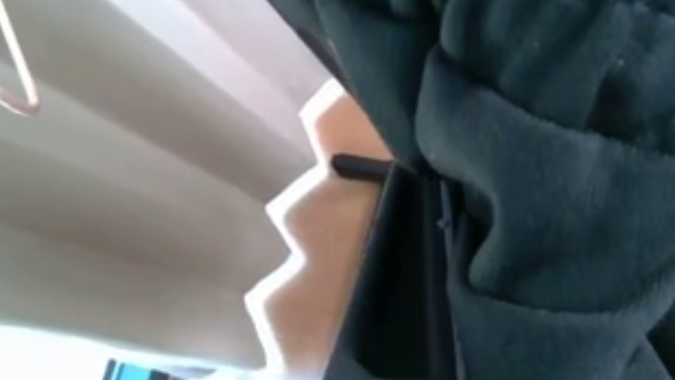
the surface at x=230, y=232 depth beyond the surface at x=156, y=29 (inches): 9.0
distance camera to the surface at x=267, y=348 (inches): 50.8
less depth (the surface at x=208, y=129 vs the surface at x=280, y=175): surface at x=208, y=129
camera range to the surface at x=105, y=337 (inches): 35.5
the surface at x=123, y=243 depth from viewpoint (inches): 39.3
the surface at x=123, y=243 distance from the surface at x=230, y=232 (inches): 7.2
